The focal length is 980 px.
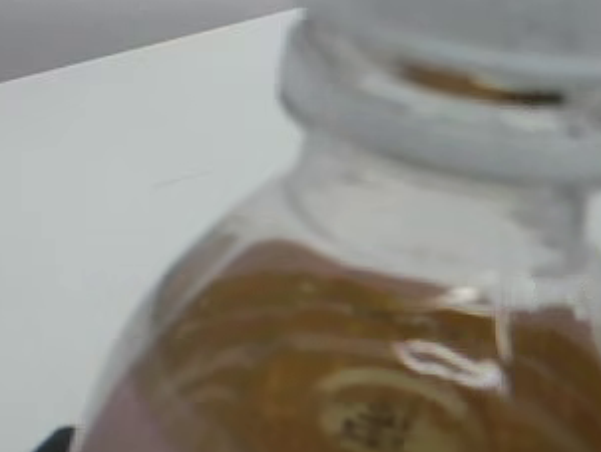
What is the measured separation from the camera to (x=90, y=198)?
0.473 meters

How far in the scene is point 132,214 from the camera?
466mm

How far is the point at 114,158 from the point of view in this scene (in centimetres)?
51.5

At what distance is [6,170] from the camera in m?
0.483

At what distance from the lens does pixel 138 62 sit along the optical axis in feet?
2.101

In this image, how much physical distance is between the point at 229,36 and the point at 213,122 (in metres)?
0.161

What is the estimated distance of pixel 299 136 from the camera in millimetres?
575

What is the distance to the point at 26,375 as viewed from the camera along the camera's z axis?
35.2cm

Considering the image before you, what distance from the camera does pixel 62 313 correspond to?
388 mm

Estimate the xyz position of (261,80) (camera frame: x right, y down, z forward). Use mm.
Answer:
(-26, -96, 649)

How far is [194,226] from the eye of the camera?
0.463 m

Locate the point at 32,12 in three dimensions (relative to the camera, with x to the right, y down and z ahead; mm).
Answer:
(-177, -141, 656)

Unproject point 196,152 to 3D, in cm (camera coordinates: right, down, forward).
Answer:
(-5.7, -4.0, 53.5)
